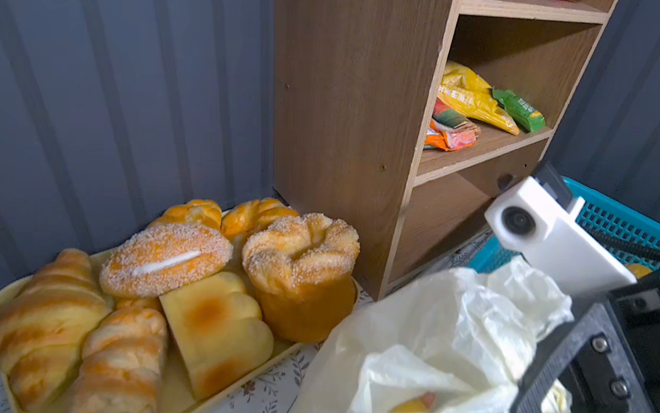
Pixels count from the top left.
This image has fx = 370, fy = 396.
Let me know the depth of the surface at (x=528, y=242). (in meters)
0.200 meters
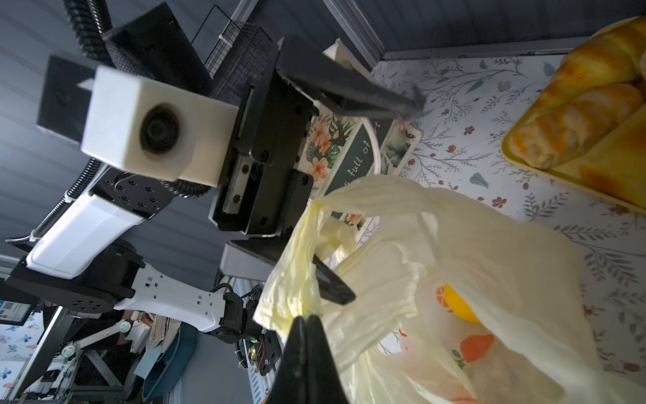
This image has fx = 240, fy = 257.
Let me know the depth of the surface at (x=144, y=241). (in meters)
0.687 meters
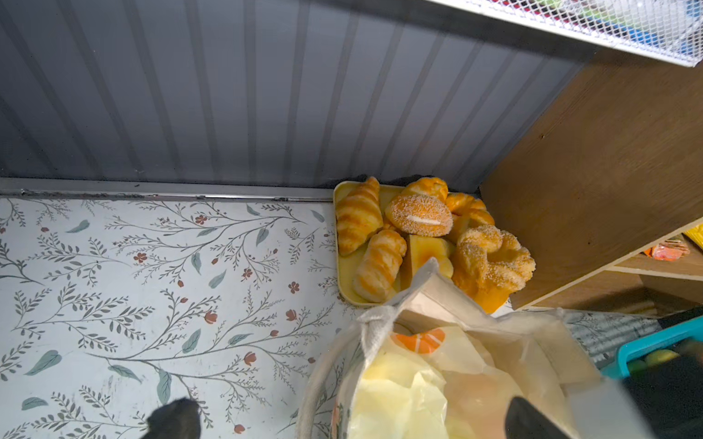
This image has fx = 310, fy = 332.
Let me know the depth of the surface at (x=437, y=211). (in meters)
0.490 meters
